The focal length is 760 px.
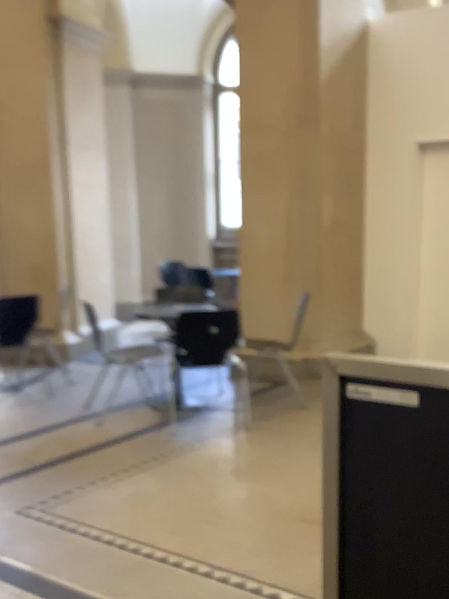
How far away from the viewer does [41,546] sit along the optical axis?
10.6 feet

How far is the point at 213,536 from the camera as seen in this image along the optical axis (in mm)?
3307

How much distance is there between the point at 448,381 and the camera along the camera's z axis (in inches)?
42.9

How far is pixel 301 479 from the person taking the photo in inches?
156

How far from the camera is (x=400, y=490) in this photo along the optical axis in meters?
1.16

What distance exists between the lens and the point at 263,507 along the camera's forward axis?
361cm

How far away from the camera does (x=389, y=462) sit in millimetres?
1165

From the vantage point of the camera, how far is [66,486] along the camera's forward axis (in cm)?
398
